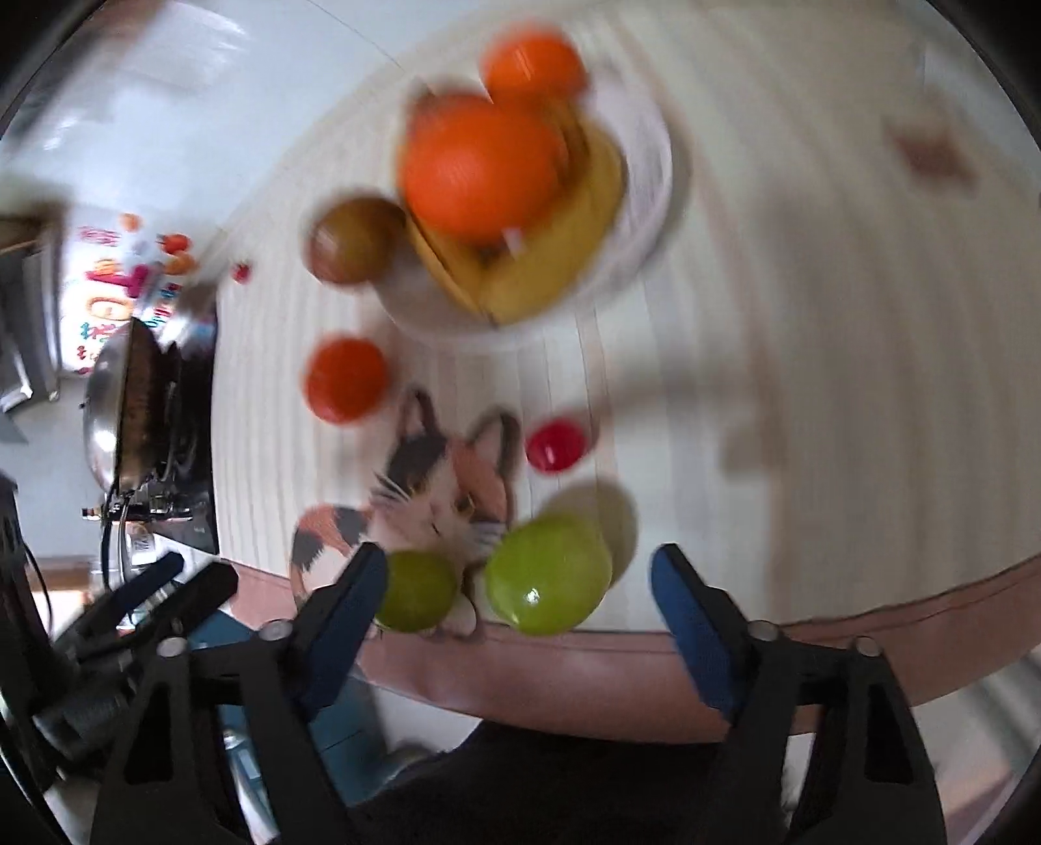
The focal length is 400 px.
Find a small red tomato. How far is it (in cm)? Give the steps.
Location: (558, 444)
Edge pixels: (534, 467), (579, 425)
Apparent size = √((579 - 534)² + (467 - 425)²) = 62 px
Real size ≈ 3.0 cm
Depth = focal length · real size / apparent size = 400 · 3.0 / 62 = 19.4 cm
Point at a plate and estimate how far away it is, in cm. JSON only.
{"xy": [626, 112], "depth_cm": 17.1}
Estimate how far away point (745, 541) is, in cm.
16.5
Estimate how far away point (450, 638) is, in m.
0.243
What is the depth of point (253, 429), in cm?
38.7
